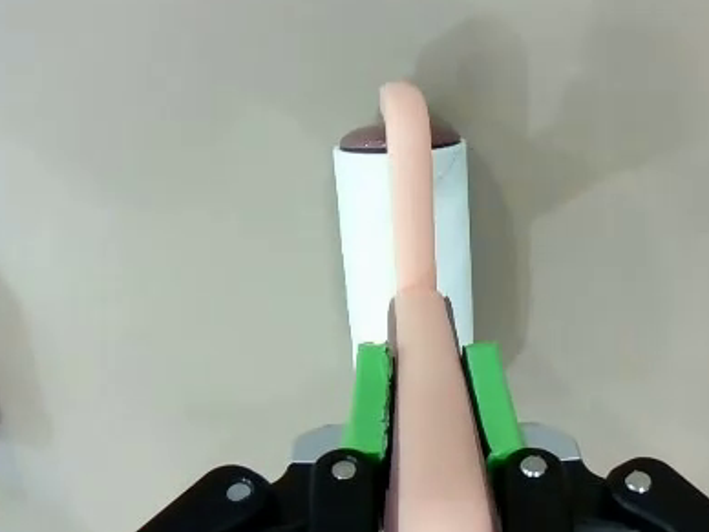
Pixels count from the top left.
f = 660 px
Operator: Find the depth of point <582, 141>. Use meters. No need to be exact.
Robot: 0.22 m
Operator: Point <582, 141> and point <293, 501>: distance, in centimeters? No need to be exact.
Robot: 16 cm
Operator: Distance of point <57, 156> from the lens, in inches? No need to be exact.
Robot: 12 in
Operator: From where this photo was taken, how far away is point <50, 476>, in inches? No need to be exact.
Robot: 17 in
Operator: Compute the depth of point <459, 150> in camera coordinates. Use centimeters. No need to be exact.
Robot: 21 cm
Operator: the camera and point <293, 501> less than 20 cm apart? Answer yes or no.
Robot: Yes
